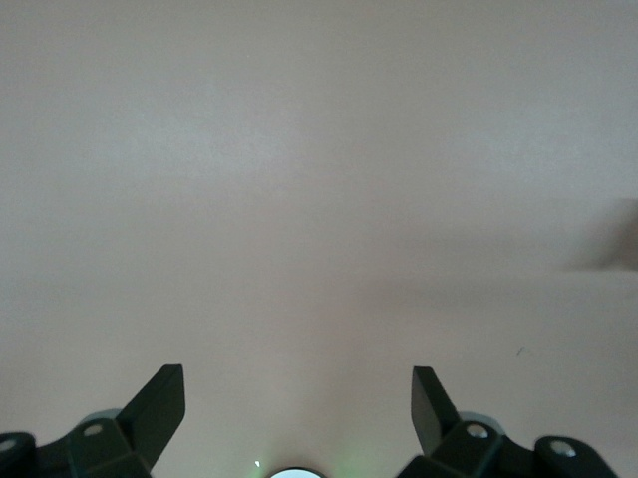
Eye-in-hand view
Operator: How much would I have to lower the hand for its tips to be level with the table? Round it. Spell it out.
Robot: Forty-nine centimetres.
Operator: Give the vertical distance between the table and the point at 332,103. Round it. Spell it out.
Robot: Zero centimetres.
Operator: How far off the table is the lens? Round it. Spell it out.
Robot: Sixty-four centimetres.
